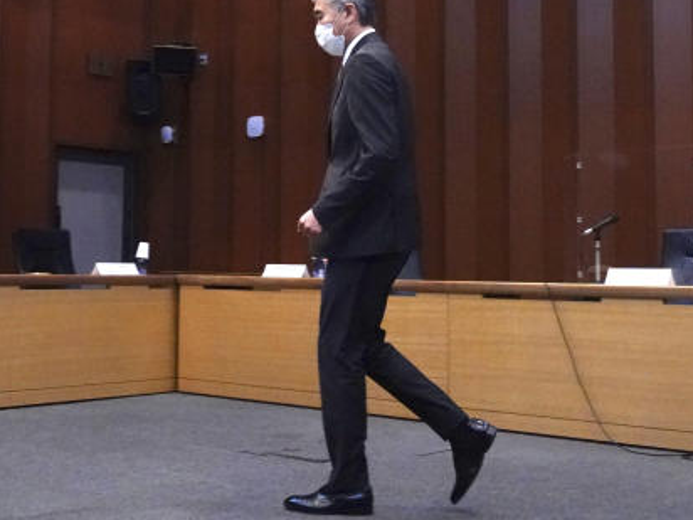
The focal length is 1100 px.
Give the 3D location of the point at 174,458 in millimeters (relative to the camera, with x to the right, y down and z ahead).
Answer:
(-603, 688, 3875)

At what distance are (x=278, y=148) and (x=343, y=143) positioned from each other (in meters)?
5.58

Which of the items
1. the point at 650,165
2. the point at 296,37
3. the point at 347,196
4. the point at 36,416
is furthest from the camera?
the point at 296,37

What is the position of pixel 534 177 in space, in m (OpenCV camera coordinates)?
(1.21, -0.54, 7.18)

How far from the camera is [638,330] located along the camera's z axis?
440 cm

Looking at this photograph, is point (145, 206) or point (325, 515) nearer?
point (325, 515)

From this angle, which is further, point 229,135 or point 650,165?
point 229,135

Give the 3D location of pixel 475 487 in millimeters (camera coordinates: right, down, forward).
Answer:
(393, 694, 3474)

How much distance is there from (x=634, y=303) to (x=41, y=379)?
9.33 feet

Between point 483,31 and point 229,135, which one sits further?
point 229,135

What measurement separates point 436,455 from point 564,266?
2773 millimetres

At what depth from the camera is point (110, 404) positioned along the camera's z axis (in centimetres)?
549

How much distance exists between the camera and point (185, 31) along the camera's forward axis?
9.07 m

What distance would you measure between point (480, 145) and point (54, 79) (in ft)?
11.5

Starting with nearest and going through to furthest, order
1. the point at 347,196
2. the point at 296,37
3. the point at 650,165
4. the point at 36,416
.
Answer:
the point at 347,196, the point at 36,416, the point at 650,165, the point at 296,37

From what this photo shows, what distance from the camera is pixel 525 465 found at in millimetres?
3913

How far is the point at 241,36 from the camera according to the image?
8694 mm

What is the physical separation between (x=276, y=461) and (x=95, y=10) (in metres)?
6.00

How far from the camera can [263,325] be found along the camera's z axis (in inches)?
223

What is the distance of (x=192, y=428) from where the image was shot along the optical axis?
4672 mm

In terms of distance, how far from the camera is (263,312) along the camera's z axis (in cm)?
568

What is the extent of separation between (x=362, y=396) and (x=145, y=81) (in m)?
6.54

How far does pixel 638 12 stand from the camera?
677 cm
